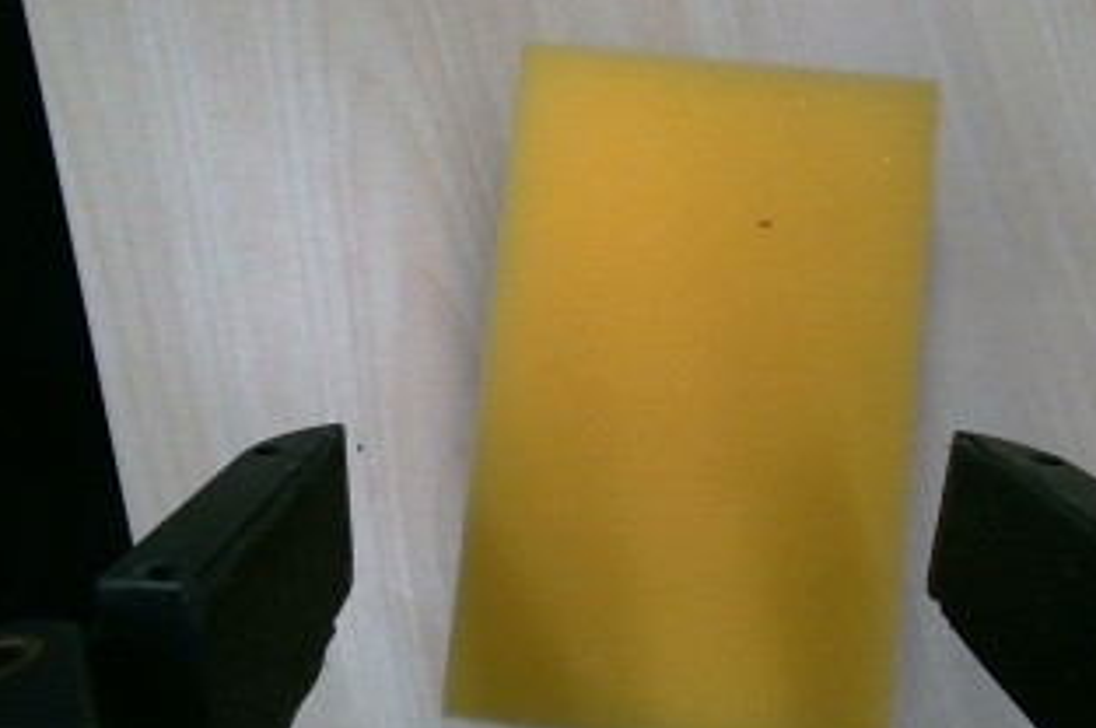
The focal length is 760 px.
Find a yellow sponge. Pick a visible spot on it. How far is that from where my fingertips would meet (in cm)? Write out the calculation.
Where the fingertips would meet: at (626, 453), depth ≈ 11.2 cm
Yellow sponge: at (677, 603), depth ≈ 11.8 cm
Forward = object depth - fingertip depth = 11.8 - 11.2 = 0.6 cm
Right of the fingertips ≈ 0.8 cm
Down from the fingertips ≈ 2.4 cm
Total distance = sqrt(forward^2 + right^2 + down^2) = sqrt(0.6^2 + 0.8^2 + 2.4^2) = 2.6 cm
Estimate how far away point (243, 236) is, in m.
0.159
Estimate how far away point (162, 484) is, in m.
0.155
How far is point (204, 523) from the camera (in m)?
0.072
